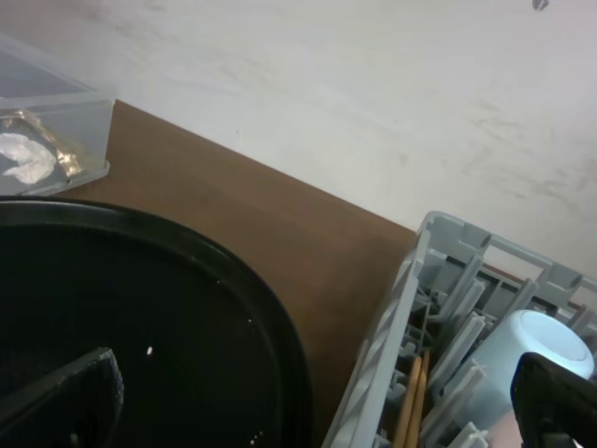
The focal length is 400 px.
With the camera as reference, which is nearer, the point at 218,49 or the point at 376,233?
the point at 376,233

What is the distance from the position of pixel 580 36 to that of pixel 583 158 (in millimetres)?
149

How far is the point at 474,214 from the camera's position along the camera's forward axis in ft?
1.911

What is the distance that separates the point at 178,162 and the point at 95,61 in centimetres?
30.3

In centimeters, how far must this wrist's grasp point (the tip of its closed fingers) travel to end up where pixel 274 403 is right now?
21.1

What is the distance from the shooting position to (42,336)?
28.1cm

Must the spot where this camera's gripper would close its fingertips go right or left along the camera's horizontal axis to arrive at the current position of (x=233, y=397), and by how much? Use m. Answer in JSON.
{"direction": "left", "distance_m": 0.048}

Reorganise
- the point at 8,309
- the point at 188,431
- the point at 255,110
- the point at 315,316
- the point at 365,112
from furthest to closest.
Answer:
the point at 255,110, the point at 365,112, the point at 315,316, the point at 8,309, the point at 188,431

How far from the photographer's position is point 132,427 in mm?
245

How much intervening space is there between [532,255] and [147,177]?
1.513 ft

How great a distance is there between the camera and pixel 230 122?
669 millimetres

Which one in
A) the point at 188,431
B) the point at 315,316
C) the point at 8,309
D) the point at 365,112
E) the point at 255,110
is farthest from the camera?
the point at 255,110

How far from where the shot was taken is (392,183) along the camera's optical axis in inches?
24.05

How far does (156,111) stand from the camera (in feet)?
2.340

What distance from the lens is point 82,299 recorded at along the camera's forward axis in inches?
12.55

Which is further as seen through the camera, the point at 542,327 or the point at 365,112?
the point at 365,112

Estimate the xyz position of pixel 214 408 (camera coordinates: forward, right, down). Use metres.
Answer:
(0.270, -0.056, 0.123)

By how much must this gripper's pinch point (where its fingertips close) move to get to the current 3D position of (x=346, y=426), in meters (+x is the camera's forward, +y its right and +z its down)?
(0.116, 0.023, 0.072)

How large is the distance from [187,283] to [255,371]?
0.356ft

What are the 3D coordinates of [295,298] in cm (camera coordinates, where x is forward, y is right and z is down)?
(40.2, -0.3, 7.3)

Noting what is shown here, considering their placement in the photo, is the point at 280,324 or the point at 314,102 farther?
the point at 314,102

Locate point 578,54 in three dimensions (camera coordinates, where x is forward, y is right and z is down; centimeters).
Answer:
(47.2, 33.9, -20.5)

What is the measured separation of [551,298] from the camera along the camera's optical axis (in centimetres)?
40.1

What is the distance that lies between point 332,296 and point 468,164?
0.968 feet

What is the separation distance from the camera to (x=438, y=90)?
0.541 metres

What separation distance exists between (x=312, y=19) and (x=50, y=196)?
0.405 metres

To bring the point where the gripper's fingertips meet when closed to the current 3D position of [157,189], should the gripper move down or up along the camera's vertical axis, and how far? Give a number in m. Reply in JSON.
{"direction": "up", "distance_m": 0.077}
